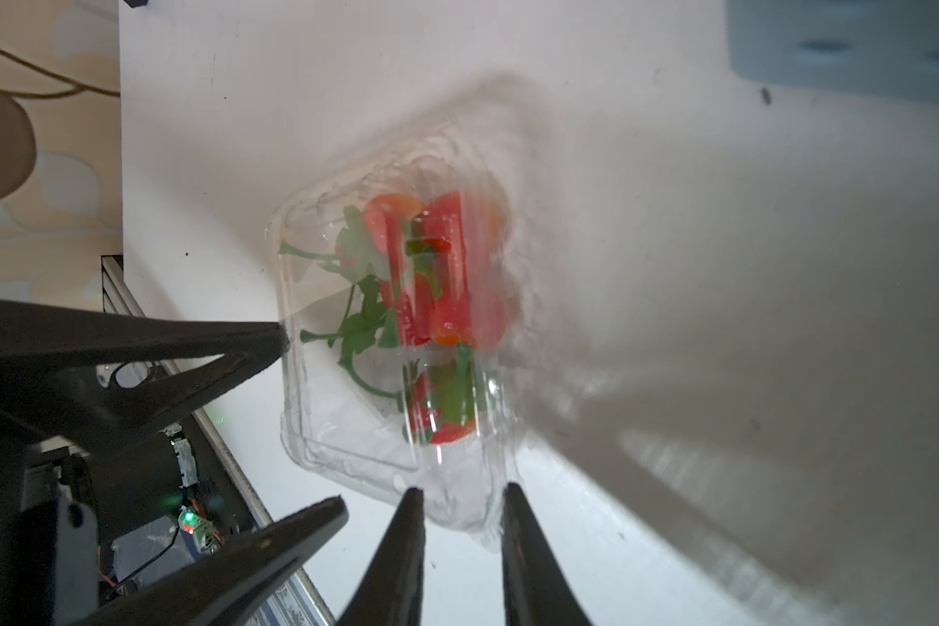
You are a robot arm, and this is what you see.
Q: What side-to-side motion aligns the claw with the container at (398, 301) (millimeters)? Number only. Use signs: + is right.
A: -19
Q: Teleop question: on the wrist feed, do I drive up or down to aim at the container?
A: up
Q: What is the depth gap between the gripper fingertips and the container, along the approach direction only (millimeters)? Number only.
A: 50
